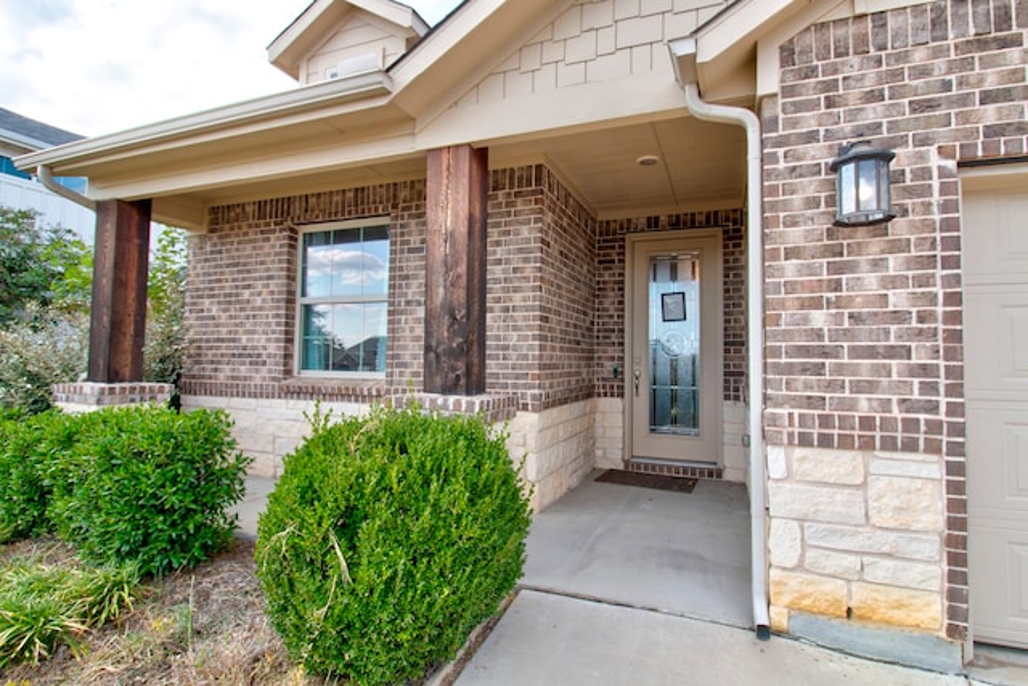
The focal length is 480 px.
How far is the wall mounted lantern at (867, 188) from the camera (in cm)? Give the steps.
Edge pixels: (863, 140), (863, 225)
Actual size ~ 35.7 cm
Apparent size = 225 - 140 = 85 px
Depth = focal length * actual size / apparent size = 480 * 35.7 / 85 = 201.6 cm
